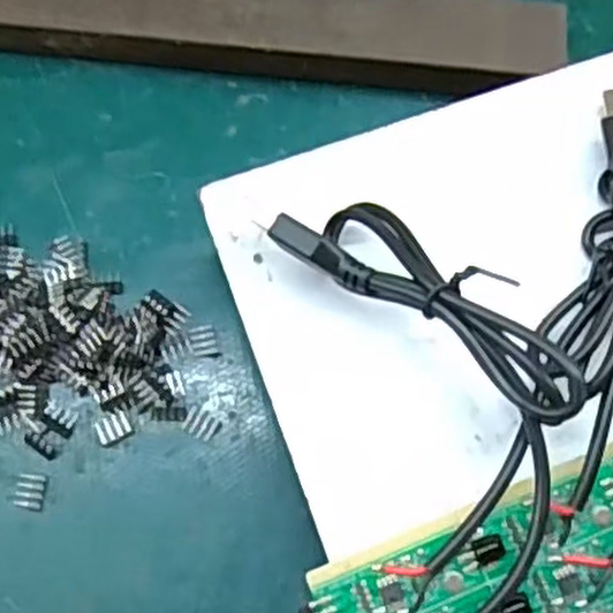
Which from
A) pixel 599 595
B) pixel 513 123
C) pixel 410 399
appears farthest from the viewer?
pixel 513 123

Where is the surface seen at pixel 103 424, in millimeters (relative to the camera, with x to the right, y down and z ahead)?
(-59, 34, 244)

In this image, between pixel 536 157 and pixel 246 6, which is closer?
pixel 536 157

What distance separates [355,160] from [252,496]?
9.9cm

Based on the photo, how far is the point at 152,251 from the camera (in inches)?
10.39

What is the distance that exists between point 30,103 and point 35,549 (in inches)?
5.74

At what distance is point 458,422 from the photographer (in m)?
0.213

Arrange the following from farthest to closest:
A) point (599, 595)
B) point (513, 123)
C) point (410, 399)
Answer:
point (513, 123) → point (410, 399) → point (599, 595)

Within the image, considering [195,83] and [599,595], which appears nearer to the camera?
[599,595]

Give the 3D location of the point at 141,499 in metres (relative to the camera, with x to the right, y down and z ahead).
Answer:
(-0.047, 0.055, 0.239)

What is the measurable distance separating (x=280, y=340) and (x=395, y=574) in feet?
0.213

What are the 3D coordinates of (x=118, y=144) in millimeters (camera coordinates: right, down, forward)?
(-62, -54, 277)

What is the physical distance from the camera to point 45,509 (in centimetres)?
23.7

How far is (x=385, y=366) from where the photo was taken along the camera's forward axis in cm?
21.9

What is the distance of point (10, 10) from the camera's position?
0.905 feet

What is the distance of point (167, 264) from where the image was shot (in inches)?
10.34

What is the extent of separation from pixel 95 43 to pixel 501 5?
0.136 meters

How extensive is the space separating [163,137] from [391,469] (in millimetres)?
137

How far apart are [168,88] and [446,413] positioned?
0.148 metres

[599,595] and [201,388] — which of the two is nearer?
[599,595]

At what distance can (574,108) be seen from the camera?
0.782 feet

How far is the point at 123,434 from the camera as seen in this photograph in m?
0.244

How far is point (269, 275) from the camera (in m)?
0.226
